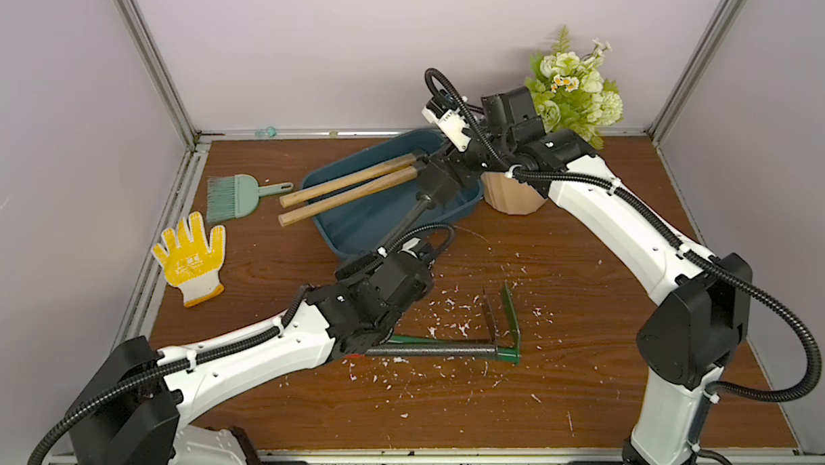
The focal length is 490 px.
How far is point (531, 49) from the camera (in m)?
1.044
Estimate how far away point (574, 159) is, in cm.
59.2
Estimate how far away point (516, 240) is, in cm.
105.0
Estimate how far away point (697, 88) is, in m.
1.110
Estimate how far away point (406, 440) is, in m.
0.798
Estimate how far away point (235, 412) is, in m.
0.826
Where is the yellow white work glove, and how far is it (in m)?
(193, 265), 1.004 m
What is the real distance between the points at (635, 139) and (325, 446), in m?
1.001
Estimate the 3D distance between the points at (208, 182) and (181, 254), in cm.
18.8
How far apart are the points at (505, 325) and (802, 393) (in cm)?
51.5
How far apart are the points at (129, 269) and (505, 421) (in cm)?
81.1
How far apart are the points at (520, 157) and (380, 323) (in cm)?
27.6
